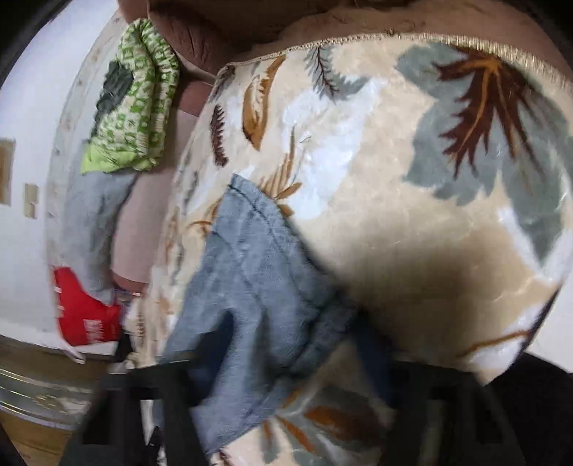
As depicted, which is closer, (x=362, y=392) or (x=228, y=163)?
(x=362, y=392)

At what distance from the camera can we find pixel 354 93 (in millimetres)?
138

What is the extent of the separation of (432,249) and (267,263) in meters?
0.109

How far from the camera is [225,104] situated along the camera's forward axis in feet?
1.218

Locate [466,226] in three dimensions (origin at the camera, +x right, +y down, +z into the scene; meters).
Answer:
(0.080, -0.005, 0.076)

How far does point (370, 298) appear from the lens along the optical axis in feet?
0.347

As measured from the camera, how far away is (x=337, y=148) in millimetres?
142

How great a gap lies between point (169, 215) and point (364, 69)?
54.8 cm

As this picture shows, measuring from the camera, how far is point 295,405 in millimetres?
126

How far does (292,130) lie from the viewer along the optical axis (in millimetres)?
187

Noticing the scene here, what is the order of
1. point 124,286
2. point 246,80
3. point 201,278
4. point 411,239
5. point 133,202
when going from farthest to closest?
1. point 124,286
2. point 133,202
3. point 246,80
4. point 201,278
5. point 411,239

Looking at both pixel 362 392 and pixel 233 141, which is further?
pixel 233 141

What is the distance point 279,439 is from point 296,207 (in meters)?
0.193

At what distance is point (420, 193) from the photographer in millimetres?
95

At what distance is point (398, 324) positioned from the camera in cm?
9.1

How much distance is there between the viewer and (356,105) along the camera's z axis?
0.135 metres

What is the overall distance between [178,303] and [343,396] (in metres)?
0.293

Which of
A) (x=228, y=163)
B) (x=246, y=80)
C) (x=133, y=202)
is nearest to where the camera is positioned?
(x=228, y=163)

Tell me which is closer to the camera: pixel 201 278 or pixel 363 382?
pixel 363 382

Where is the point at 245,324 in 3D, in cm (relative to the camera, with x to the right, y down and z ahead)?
(-3.3, 7.2, 16.5)

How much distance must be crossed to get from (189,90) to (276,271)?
62.2cm

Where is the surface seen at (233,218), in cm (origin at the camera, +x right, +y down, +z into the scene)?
(-4.8, -1.4, 20.1)

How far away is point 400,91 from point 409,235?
93 mm
